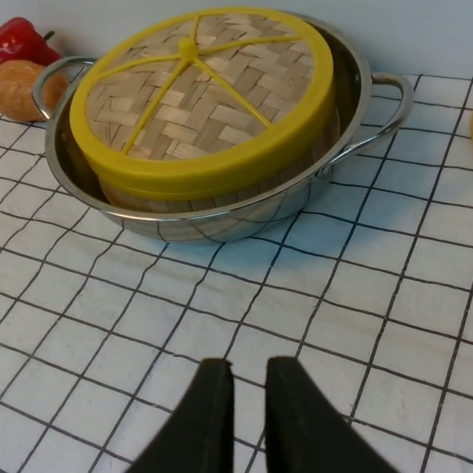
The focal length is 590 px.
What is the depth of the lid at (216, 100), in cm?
47.0
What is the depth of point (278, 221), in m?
0.477
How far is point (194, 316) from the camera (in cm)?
45.4
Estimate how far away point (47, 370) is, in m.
0.458
